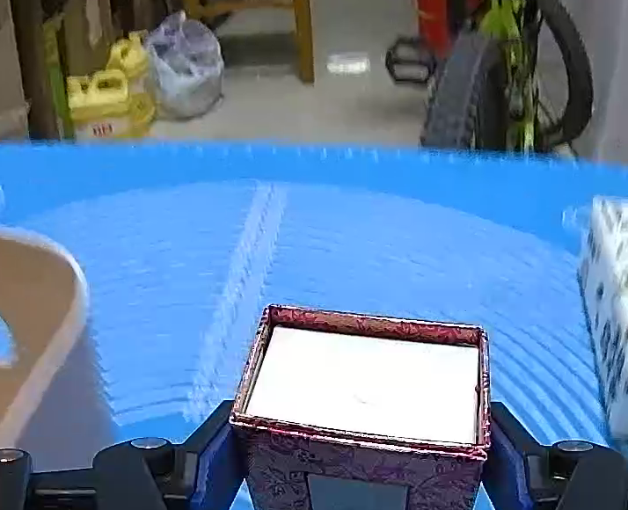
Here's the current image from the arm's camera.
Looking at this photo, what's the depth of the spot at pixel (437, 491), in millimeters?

114

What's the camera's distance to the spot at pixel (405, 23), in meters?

2.462

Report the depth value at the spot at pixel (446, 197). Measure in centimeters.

44.2

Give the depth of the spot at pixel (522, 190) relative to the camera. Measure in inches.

17.7

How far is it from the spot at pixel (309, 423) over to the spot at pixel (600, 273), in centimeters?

24.5

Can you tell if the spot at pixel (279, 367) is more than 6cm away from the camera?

Yes.

